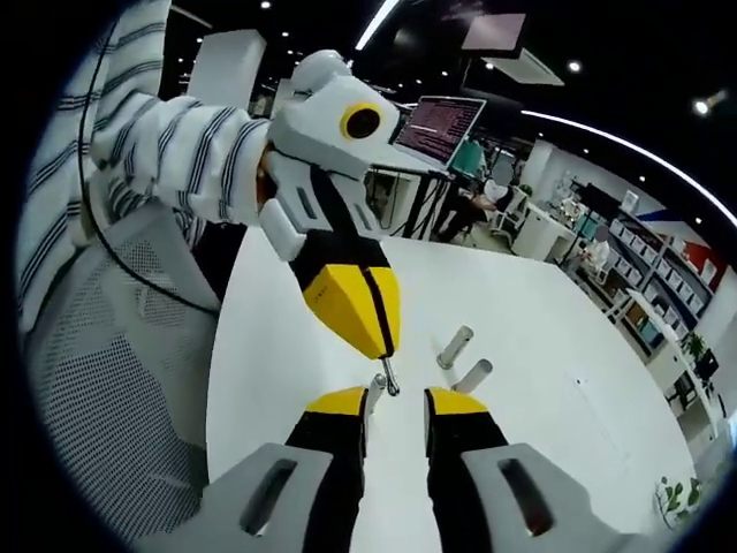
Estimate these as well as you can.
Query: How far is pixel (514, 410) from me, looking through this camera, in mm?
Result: about 270 millimetres
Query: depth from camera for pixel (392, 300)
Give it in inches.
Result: about 5.1 inches
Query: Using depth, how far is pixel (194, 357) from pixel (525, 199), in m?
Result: about 3.668 metres
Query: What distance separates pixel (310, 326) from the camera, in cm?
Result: about 30.4 centimetres
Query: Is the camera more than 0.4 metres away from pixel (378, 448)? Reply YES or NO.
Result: NO
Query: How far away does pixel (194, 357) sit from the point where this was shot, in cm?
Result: about 21.0 centimetres
